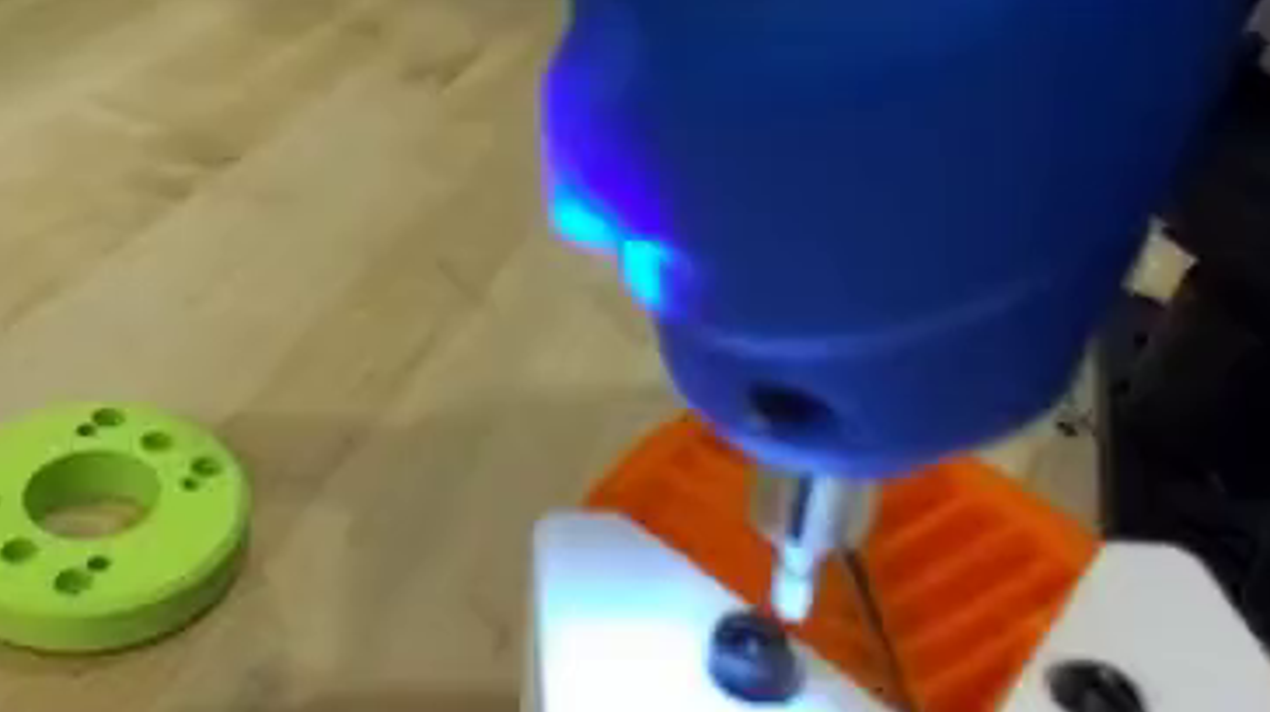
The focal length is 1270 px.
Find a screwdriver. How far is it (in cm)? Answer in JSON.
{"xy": [908, 26], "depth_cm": 9.4}
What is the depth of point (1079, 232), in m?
0.107
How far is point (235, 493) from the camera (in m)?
0.372
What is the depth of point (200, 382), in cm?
44.3
